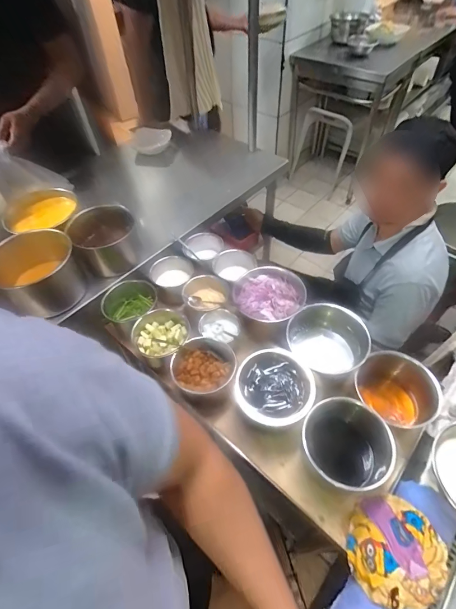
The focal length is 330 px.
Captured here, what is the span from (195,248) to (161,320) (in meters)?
0.295

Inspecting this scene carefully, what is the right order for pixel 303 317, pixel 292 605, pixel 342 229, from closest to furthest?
pixel 292 605 → pixel 303 317 → pixel 342 229

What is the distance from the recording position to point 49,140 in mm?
1022

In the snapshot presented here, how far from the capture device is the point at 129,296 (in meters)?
0.892

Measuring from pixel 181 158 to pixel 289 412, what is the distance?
0.958 metres

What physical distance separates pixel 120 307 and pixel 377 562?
0.772 m

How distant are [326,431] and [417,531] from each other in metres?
0.226

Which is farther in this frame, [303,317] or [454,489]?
[303,317]

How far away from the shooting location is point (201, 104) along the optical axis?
1.451m

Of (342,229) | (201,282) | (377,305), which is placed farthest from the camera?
(342,229)

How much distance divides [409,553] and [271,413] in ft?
1.003

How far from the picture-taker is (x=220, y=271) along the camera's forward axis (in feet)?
3.147

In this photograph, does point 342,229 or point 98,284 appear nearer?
point 98,284

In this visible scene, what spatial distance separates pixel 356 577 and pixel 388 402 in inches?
12.89

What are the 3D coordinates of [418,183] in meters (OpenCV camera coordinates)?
(0.517, -0.328, 0.885)

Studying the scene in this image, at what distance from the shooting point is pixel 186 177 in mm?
1236

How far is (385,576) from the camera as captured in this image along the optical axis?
51.7 centimetres

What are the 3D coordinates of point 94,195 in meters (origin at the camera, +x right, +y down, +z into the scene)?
(-0.490, -0.398, 1.195)

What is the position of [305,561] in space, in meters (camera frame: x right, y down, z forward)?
(0.274, 0.915, 1.160)

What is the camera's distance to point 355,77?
7.651 ft

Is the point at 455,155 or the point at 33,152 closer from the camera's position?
the point at 455,155

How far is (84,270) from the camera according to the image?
0.851 metres

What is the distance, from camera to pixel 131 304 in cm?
89.2
